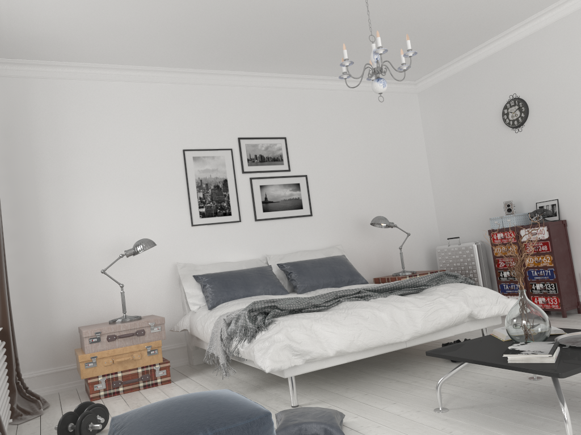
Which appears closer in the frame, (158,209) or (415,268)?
(158,209)

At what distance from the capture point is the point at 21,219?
4517mm

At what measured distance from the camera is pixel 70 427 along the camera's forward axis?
2.96m

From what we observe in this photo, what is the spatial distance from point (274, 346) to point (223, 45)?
3148 mm

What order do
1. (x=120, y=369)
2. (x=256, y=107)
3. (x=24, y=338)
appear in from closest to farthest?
(x=120, y=369) < (x=24, y=338) < (x=256, y=107)

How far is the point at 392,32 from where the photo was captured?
5.05 metres

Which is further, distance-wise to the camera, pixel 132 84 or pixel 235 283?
pixel 132 84

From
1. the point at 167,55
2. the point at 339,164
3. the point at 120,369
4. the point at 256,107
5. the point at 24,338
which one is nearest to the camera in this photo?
the point at 120,369

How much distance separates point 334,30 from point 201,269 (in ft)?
8.72

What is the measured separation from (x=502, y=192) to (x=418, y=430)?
3.93 meters

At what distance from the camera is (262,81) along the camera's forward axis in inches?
227

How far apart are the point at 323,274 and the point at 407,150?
246cm

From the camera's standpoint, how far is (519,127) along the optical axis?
5440 millimetres

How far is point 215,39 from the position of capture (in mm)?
4720

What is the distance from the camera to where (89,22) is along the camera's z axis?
4.11m

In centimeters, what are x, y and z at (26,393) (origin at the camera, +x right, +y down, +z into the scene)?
(-199, 133, 380)

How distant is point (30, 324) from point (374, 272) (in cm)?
374

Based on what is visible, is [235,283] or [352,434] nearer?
[352,434]

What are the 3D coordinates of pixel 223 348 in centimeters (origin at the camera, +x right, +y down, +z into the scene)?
(-46, 90, 346)

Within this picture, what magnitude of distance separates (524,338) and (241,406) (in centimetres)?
147

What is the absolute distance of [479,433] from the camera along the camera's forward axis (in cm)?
233

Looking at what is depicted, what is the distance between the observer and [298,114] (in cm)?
594

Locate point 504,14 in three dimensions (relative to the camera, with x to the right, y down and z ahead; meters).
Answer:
(2.12, -2.02, 4.99)
